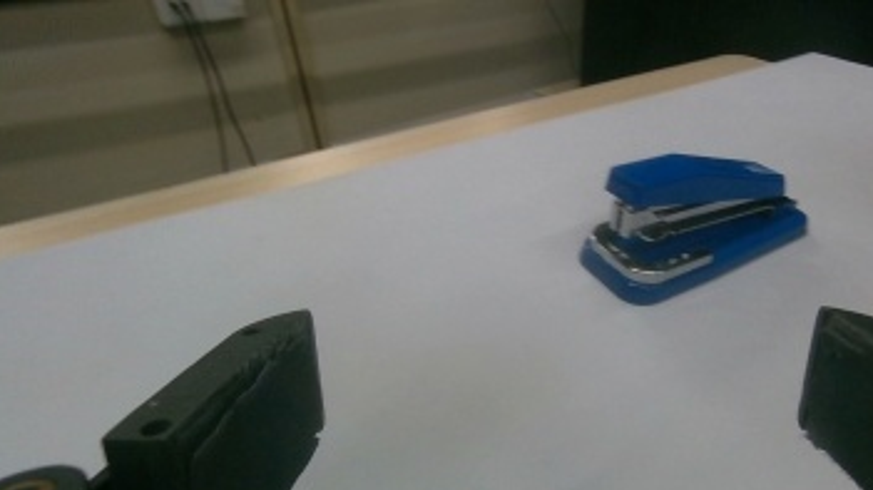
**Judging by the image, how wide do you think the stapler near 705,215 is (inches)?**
Around 2.7 inches, I'd say.

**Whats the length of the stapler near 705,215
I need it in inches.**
Roughly 4.5 inches at its longest.

